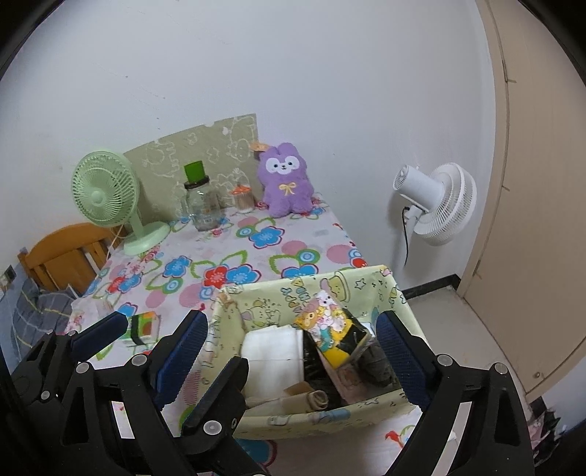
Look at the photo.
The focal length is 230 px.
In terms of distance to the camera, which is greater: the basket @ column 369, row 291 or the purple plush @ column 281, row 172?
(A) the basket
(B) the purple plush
B

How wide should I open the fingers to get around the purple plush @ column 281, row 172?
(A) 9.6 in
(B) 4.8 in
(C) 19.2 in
B

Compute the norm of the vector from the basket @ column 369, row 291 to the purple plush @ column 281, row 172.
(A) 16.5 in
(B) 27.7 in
A

